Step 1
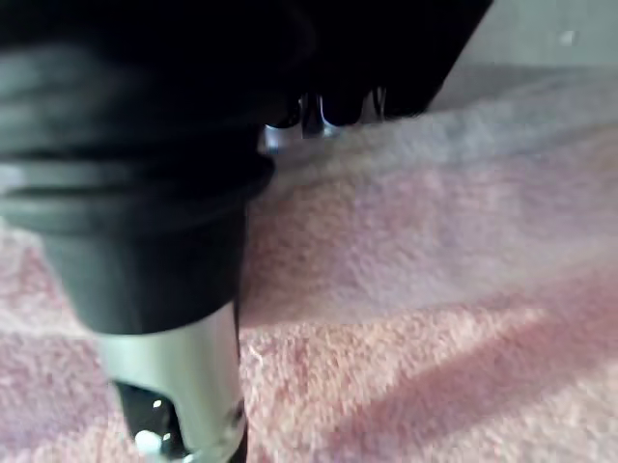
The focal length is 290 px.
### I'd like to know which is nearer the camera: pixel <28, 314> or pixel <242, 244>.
Pixel <242, 244>.

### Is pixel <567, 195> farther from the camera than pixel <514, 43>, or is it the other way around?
Pixel <514, 43>.

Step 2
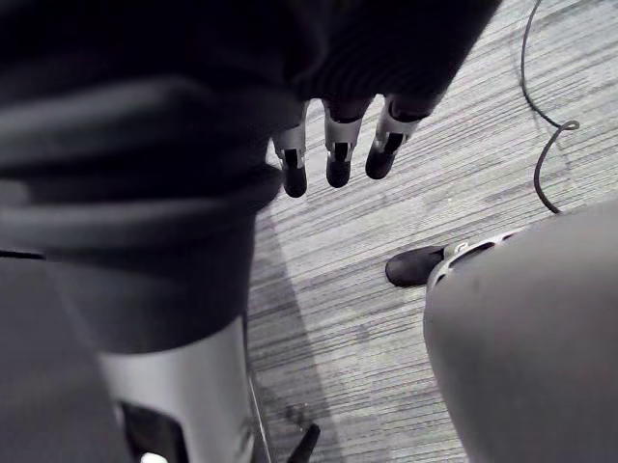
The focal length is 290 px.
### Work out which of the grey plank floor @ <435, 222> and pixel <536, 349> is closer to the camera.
Pixel <536, 349>.

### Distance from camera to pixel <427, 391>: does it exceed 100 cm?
No.

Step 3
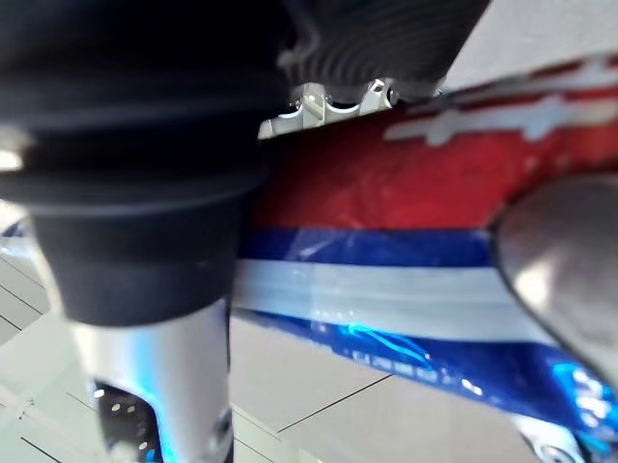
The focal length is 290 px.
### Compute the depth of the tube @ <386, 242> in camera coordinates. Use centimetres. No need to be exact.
5 cm.

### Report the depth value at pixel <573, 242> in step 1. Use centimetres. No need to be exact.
11 cm.

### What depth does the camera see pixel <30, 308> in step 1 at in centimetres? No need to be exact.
9 cm.

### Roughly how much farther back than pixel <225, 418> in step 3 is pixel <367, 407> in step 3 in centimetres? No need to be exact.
58 cm.

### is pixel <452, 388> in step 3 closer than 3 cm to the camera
No.

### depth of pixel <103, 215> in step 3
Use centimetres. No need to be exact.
4 cm.

